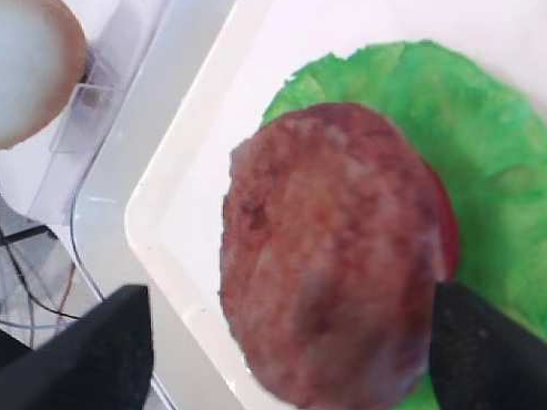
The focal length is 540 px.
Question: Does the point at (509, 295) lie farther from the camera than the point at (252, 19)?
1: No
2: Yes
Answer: 1

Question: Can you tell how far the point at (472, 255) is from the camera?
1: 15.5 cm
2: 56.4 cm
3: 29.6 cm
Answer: 1

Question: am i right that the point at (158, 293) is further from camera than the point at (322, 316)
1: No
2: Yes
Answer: 2

